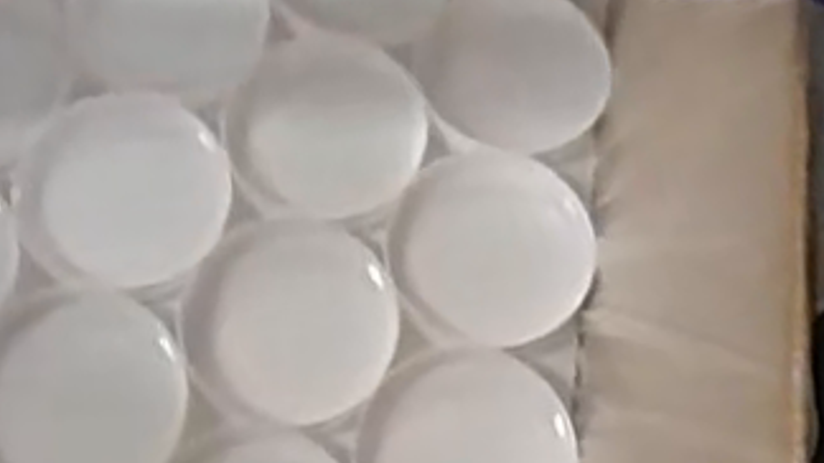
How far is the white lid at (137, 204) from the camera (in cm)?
56.5
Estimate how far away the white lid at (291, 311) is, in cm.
55.3
